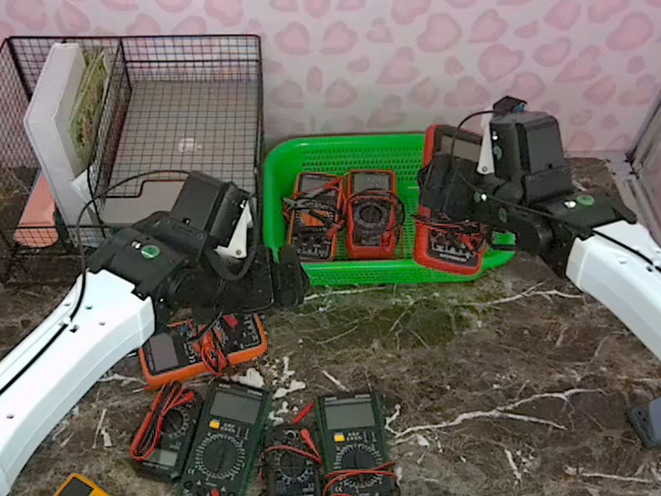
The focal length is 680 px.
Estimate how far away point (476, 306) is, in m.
1.037
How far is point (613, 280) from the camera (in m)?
0.568
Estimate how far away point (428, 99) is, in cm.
118.0
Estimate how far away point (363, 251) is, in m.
1.040
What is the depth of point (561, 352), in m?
0.987
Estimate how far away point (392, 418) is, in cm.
92.4
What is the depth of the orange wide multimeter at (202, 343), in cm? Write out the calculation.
Edge pixels: (139, 364), (265, 322)
Actual span ≈ 18.5 cm
Span in the image = √((265 − 139)² + (364 − 322)²) = 133 px
Depth = focal length × actual span ÷ span in the image = 680 × 18.5 ÷ 133 = 94.6 cm
